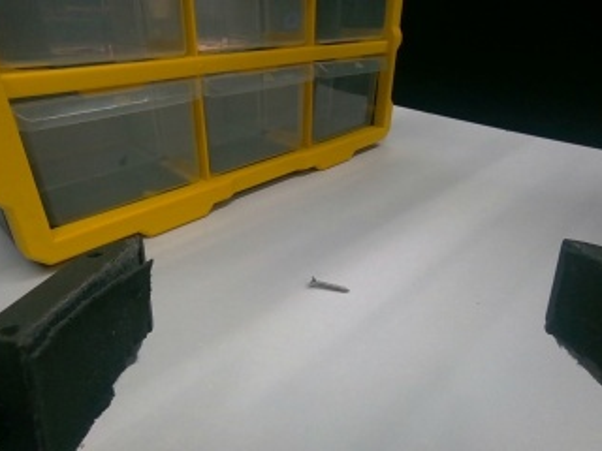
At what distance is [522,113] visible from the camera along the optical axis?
54.3cm

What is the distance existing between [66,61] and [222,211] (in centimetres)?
15.1

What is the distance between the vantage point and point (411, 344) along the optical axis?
21.6 centimetres

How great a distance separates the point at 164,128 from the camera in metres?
0.293

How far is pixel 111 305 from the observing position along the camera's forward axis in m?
0.079

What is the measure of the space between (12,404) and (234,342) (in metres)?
0.160

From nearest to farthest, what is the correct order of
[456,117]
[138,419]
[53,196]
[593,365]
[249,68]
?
1. [593,365]
2. [138,419]
3. [53,196]
4. [249,68]
5. [456,117]

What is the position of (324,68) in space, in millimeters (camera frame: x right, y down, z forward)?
(22, -145, 375)

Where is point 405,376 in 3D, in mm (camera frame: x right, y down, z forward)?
(51, 74, 198)

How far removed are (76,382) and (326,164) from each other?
14.57 inches

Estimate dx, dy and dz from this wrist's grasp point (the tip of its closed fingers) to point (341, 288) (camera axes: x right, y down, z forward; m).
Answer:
(0.013, 0.032, 0.143)

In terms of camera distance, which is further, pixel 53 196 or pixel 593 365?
pixel 53 196

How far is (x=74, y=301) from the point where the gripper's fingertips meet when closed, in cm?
6.7

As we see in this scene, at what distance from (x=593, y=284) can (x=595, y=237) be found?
31.6 cm

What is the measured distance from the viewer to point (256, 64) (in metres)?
0.322

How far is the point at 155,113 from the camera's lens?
0.927ft

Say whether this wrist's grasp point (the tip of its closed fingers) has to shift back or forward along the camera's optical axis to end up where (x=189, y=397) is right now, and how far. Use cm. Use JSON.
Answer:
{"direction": "forward", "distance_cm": 7.3}

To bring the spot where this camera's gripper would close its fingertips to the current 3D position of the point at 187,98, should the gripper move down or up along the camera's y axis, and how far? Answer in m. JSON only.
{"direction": "up", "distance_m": 0.096}

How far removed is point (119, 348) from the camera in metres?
0.082

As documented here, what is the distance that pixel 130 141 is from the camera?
0.279 metres

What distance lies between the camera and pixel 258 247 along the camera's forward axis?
0.296 m

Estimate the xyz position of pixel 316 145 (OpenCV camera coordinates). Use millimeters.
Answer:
(16, -81, 415)

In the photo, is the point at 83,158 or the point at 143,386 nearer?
the point at 143,386

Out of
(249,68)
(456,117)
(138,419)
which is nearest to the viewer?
(138,419)

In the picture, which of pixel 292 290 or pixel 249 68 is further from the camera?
pixel 249 68

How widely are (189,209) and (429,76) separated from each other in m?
0.462

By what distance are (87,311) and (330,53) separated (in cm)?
35.8
